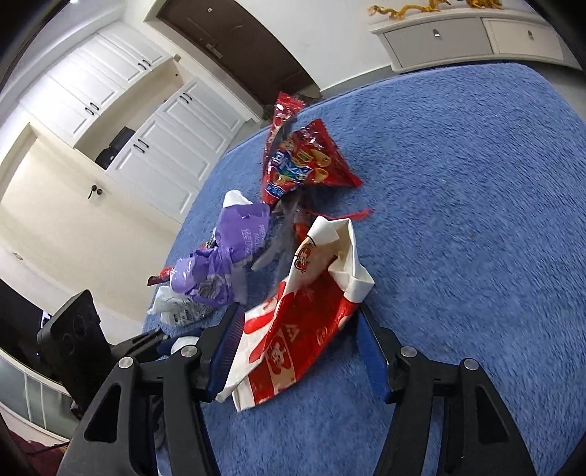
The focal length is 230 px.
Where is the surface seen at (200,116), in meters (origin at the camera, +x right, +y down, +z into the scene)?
(-0.967, -1.330, 1.816)

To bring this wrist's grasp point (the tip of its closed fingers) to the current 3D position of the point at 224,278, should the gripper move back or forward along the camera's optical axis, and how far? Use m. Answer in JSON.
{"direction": "forward", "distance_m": 0.034}

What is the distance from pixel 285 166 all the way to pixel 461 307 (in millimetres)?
140

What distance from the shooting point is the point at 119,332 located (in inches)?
50.38

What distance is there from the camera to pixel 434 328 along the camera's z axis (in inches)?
3.48

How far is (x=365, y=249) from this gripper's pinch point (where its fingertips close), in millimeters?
55

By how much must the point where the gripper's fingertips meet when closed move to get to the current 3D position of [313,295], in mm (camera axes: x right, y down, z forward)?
(8, -10, 0)

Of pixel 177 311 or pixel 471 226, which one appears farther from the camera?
pixel 177 311

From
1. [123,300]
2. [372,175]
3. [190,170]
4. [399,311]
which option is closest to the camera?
[399,311]

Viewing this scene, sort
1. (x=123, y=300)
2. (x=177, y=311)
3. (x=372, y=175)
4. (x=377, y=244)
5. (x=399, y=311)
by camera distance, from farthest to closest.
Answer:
1. (x=123, y=300)
2. (x=177, y=311)
3. (x=372, y=175)
4. (x=377, y=244)
5. (x=399, y=311)

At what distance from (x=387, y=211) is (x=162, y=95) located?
104.84 inches

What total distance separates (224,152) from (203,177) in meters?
0.39

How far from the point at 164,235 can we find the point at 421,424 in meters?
2.08

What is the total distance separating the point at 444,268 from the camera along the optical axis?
98 millimetres

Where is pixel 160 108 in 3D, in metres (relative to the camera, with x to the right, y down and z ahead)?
(-1.247, -1.290, 1.489)

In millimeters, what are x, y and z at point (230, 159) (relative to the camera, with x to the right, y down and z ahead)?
(-129, -175, 398)

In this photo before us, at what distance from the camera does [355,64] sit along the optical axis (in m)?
1.11

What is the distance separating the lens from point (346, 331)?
0.386ft

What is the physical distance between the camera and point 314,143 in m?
0.15

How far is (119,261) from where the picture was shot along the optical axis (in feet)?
4.59

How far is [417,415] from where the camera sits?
45 millimetres

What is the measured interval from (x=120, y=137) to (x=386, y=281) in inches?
89.53

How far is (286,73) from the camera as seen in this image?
5.859ft

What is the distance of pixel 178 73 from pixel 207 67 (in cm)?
36.7

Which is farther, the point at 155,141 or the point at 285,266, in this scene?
the point at 155,141

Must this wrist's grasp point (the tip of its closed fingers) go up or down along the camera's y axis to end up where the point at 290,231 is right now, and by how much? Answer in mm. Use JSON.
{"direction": "up", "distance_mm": 49}

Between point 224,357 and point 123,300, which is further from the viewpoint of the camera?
point 123,300
